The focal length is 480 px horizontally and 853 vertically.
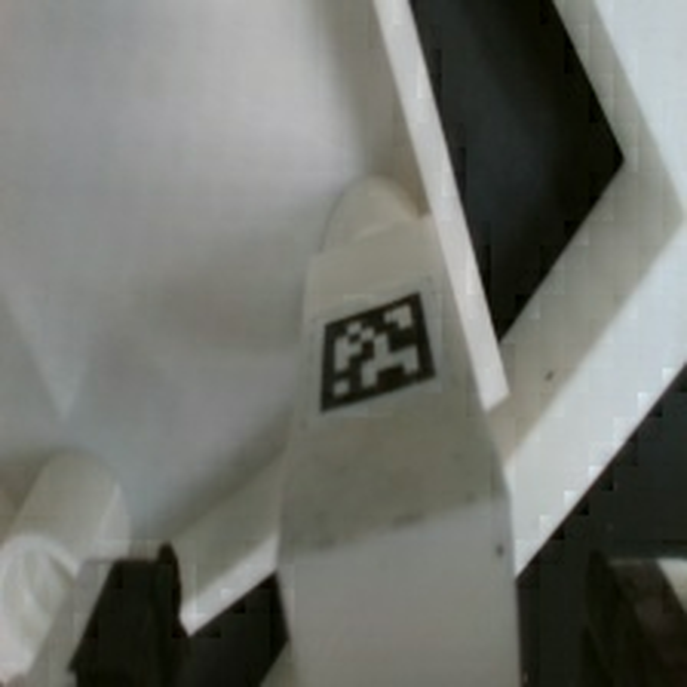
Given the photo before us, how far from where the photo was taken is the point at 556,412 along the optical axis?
0.431 feet

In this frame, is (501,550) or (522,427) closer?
(501,550)

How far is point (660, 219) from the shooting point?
0.404ft

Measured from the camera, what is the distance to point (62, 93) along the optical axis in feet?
0.450

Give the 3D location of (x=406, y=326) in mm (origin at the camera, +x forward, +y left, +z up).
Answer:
(92, -11, 1)

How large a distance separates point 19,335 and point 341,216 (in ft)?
0.345

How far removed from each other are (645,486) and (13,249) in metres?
0.214

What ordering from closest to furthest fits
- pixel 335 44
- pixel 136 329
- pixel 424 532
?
1. pixel 424 532
2. pixel 335 44
3. pixel 136 329

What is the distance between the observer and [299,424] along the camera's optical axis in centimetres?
8.2

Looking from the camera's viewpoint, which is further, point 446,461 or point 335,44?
point 335,44

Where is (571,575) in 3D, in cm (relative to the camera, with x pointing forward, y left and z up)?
(18.3, -8.4, -5.0)

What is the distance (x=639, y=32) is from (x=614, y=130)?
31 mm

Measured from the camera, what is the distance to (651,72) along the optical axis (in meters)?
0.110

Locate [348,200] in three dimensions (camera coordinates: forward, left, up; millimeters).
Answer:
(145, 0, 23)

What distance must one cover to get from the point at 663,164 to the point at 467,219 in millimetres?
50

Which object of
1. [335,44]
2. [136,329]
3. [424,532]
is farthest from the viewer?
[136,329]

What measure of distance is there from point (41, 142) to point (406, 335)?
0.380ft

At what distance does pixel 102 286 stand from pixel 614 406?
15.1 centimetres

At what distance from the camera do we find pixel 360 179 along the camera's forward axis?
0.144 m

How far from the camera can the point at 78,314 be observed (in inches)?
6.05

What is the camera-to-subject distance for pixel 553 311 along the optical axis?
14.3 centimetres

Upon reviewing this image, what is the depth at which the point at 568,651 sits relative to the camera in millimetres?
194
